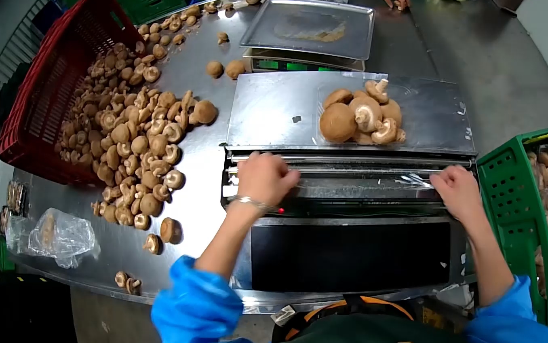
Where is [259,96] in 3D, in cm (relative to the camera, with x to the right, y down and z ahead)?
(-3.1, -14.5, 46.9)

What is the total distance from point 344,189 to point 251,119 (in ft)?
0.698

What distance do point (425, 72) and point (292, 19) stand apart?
0.415 meters

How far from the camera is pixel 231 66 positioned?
2.210 feet

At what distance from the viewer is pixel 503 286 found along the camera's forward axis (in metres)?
0.210

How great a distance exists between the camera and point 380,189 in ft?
1.258

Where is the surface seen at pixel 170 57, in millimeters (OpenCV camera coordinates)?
(-402, -422, 805)

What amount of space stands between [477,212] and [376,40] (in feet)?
2.002

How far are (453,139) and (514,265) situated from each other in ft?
1.099

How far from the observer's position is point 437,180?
0.335 metres

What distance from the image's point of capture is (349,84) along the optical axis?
43.9cm

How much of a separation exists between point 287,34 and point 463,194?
0.553 metres

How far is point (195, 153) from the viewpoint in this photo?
0.650m

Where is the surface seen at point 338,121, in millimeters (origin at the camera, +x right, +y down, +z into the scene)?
(93, -74, 351)

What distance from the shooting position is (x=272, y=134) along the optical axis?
0.445 metres

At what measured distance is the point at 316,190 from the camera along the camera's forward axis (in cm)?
40.2

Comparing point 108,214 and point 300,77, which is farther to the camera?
point 108,214

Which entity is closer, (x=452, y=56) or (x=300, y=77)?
(x=300, y=77)

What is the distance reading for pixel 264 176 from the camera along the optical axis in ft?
1.068

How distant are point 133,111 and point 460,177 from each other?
820 mm
